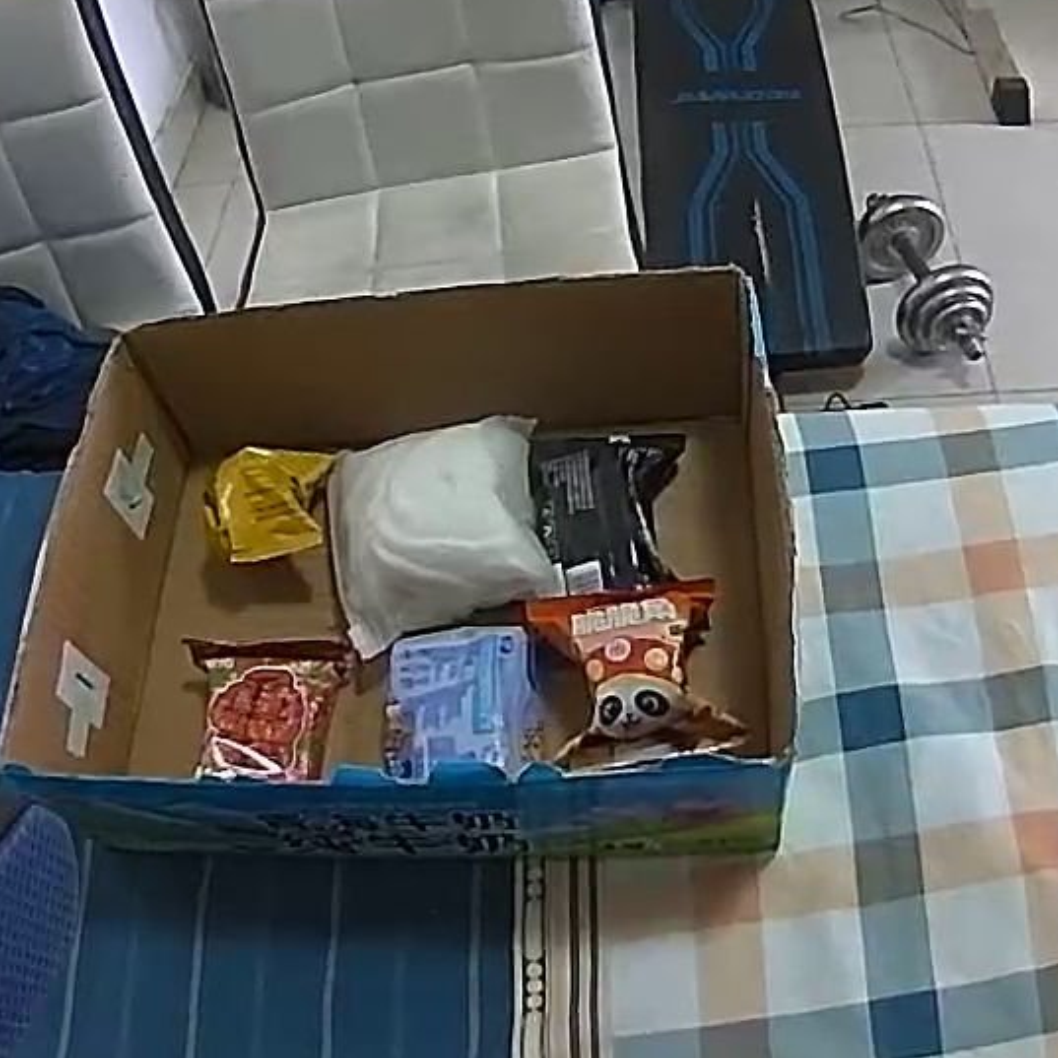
Down or up in the picture: which way must the blue pack near column 462, row 700 go to end up at the white bag near column 438, row 527?
up
left or right: which way does the orange panda pack near column 639, row 670 go to reach the open cardboard box near column 428, row 335?
left
Which horizontal direction in the frame leads the red pack near column 264, row 710 to the black pack near column 609, row 487?
right
